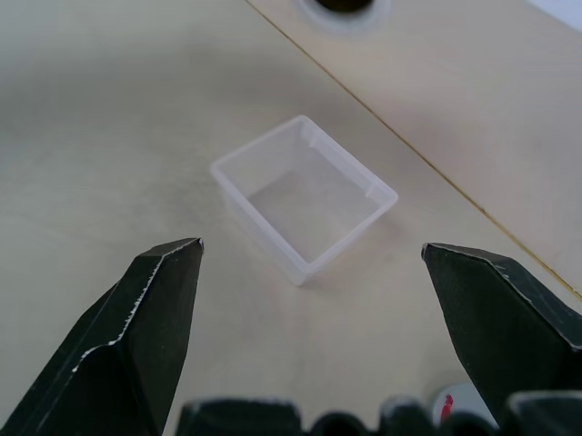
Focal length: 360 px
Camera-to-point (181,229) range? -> 239 mm
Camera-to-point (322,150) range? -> 243 mm
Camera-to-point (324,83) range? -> 351 mm
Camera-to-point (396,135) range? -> 327 mm
